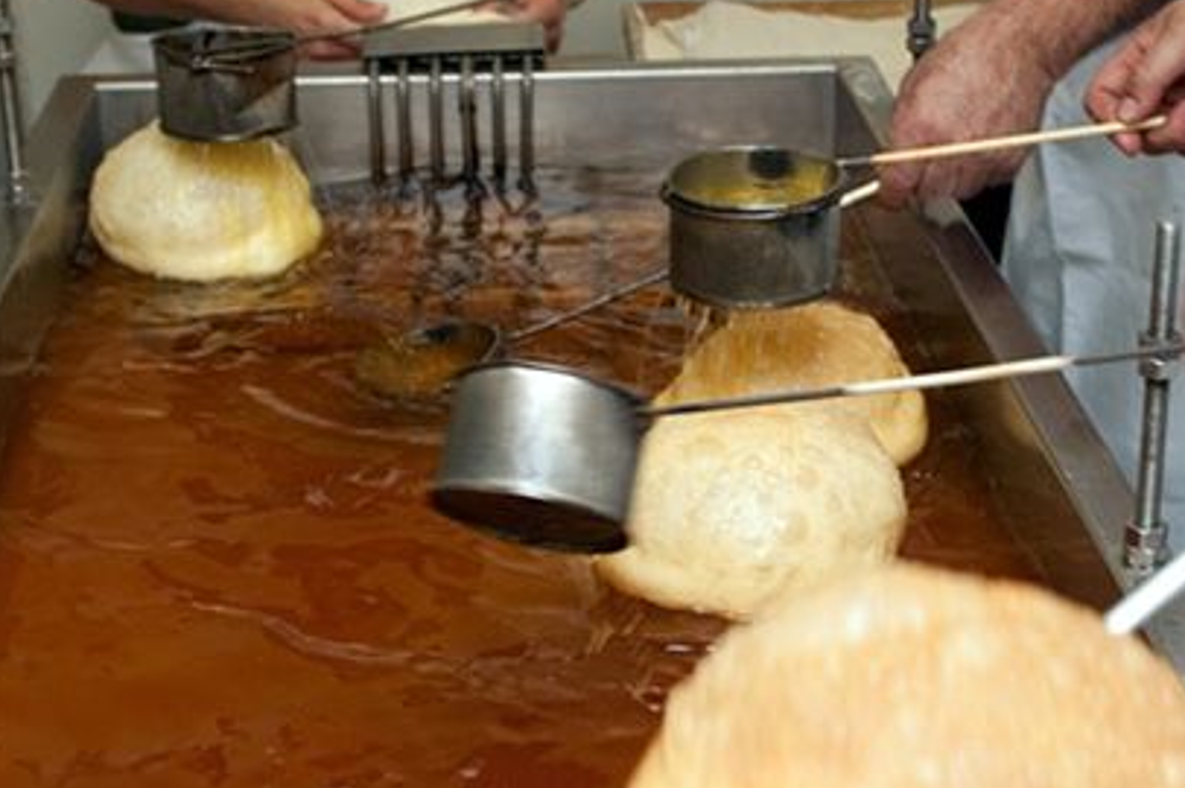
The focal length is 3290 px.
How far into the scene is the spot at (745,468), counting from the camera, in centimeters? Roughly 163.0 cm from the viewpoint.
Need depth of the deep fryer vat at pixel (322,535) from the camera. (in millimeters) About 1713 mm.
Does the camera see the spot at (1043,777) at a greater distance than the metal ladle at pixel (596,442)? no
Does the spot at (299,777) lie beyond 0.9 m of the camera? yes
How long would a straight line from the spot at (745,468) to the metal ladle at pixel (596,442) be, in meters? Roughly 0.246 m in a straight line.
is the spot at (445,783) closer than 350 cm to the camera yes
